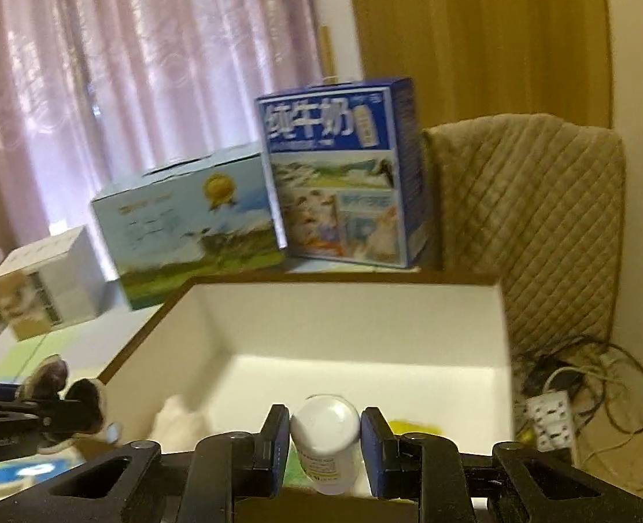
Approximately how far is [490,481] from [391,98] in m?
0.53

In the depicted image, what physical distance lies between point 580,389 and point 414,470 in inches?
33.98

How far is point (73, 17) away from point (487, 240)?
155.8cm

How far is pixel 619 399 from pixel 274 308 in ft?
2.41

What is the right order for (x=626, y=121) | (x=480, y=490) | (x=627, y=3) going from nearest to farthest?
1. (x=480, y=490)
2. (x=627, y=3)
3. (x=626, y=121)

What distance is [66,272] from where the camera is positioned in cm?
63.1

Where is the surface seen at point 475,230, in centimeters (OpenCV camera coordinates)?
(26.7, -5.8, 72.2)

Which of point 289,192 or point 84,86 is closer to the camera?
point 289,192

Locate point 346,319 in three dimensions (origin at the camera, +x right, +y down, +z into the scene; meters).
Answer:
(0.027, 0.061, 0.455)

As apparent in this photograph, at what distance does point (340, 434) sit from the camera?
12.2cm

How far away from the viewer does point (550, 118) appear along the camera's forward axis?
674 millimetres

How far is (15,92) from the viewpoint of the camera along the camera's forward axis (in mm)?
1310

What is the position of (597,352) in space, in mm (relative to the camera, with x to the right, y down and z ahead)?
(604, 182, 794)

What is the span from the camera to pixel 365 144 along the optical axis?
58.9 centimetres

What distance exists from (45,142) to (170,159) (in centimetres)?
53.9

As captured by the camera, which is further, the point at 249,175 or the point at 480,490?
the point at 249,175

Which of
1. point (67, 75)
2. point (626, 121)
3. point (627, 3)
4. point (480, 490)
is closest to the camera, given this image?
point (480, 490)

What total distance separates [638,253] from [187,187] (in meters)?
0.83

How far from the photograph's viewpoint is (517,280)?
764 mm

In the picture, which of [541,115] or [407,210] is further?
[541,115]

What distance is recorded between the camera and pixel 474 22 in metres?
0.63

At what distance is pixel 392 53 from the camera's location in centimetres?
65.4

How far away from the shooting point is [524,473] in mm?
70
